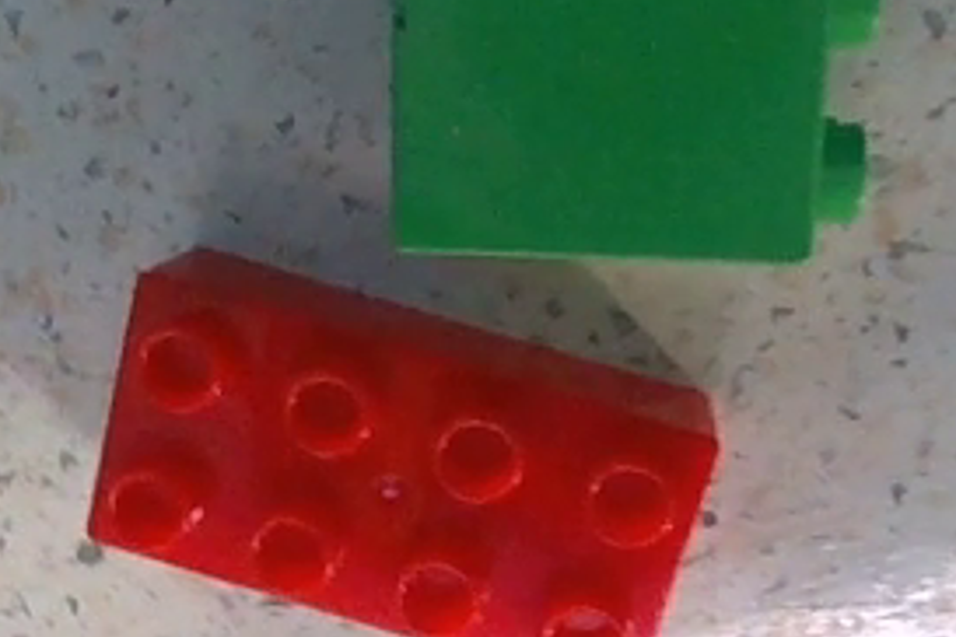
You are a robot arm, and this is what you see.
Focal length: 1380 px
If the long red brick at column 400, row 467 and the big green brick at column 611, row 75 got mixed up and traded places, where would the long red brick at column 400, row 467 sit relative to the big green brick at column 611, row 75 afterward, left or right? right
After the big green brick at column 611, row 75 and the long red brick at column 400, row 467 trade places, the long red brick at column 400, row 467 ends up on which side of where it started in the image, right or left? right
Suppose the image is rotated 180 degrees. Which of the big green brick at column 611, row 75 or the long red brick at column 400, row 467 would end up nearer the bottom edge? the big green brick
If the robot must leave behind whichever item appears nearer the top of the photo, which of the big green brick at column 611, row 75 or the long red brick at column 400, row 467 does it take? the long red brick
